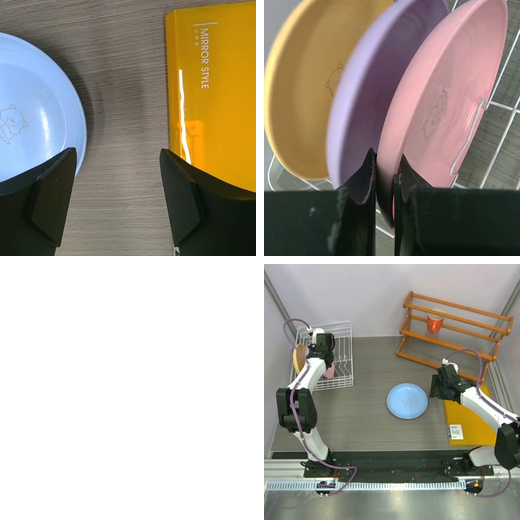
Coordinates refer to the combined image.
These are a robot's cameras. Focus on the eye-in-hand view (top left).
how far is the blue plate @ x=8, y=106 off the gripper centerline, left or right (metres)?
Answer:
Taken left-right from the claw, the blue plate @ x=8, y=106 is located 0.13 m to the left.
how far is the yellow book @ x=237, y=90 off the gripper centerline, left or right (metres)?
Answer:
Taken left-right from the claw, the yellow book @ x=237, y=90 is located 0.11 m to the right.
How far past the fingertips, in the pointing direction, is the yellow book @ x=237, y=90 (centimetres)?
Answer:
The forward distance from the fingertips along the tool axis to the yellow book @ x=237, y=90 is 7 cm.
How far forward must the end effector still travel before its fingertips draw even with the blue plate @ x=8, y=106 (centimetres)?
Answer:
Counting only the direction the gripper points, the blue plate @ x=8, y=106 is ahead of the jaw tips by 9 cm.
